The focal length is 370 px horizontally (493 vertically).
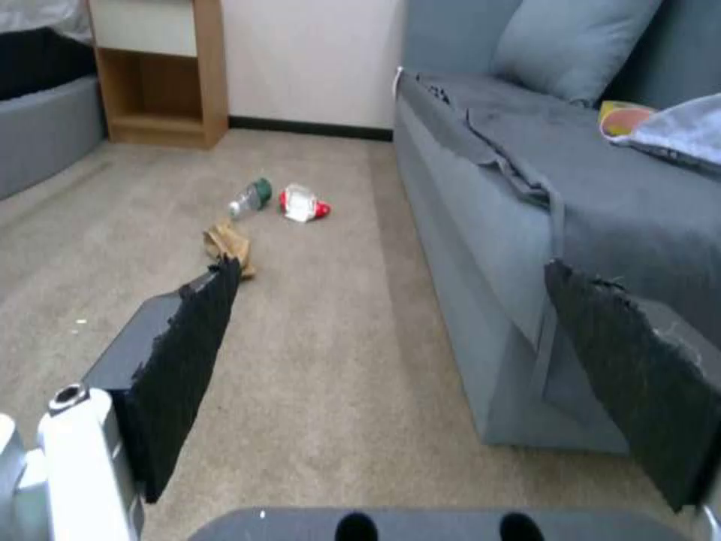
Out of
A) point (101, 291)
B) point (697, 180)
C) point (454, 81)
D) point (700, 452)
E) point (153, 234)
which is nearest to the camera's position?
point (700, 452)

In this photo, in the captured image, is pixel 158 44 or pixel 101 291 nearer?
pixel 101 291

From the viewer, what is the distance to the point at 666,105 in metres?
1.009

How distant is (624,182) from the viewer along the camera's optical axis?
51.6 cm

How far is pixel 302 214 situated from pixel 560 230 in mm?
827

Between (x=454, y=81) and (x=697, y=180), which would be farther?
(x=454, y=81)

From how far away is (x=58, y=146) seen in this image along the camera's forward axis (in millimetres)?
1201

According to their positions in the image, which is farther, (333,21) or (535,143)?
(333,21)

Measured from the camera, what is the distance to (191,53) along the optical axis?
1400 mm

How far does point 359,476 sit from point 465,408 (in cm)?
22.1

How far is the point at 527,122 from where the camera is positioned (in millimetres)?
769

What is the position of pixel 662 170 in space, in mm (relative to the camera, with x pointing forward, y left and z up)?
(601, -500, 125)

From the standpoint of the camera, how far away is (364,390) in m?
0.653

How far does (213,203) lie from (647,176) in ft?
3.561

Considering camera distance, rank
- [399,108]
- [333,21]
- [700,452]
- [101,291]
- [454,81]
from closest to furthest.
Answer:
[700,452], [101,291], [454,81], [399,108], [333,21]

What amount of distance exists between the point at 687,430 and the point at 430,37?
67.48 inches

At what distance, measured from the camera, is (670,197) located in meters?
0.485

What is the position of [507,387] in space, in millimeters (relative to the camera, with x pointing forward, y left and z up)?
(539, -216, -129)

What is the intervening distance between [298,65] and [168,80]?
1.945 ft

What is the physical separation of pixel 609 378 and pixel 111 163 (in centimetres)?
160.2

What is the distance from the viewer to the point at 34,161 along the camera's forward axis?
3.669 feet

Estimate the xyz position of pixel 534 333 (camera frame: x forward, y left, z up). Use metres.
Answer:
(0.453, -0.216, -0.058)

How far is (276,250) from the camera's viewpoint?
0.977 metres
